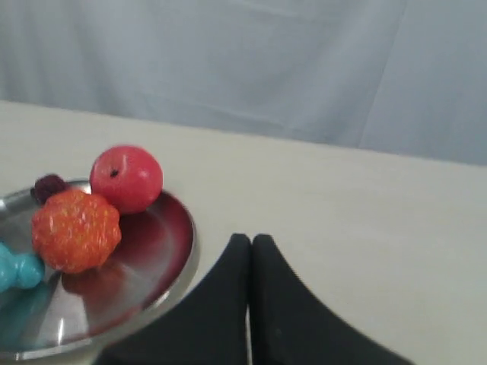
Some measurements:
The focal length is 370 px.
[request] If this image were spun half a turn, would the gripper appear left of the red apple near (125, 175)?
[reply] yes
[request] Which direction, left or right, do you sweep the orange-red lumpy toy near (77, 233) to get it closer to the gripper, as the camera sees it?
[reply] right
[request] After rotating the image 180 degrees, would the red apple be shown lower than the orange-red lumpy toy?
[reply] yes
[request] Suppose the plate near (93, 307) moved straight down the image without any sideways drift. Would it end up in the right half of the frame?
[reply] no
